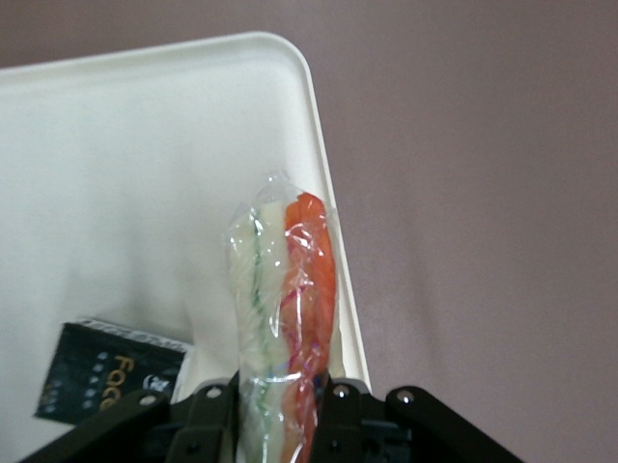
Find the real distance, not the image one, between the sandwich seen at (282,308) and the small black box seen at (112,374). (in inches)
They're about 5.6 in apart.
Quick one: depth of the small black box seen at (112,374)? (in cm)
Roughly 21.2 cm.
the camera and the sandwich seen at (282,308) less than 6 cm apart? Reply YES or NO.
NO.
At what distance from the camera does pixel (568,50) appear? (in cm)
28.1 cm from the camera.
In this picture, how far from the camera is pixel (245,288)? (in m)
About 0.137 m.
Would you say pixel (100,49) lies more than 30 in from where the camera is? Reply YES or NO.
NO.
